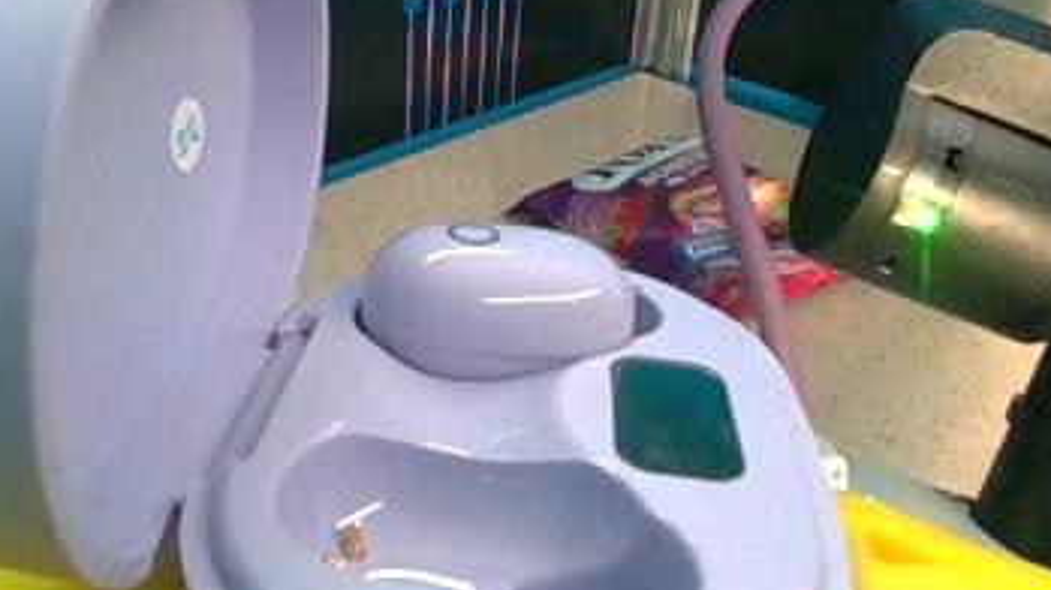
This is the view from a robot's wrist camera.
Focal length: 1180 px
<question>So how far away from us is the white earbud @ column 477, row 302 in this picture? Report lengths in inches. No need to be exact. Don't use digits.</question>
<answer>three inches</answer>
<question>Is the width of the white earbud @ column 477, row 302 above 0.9 inches? Yes or no?</question>
<answer>no</answer>
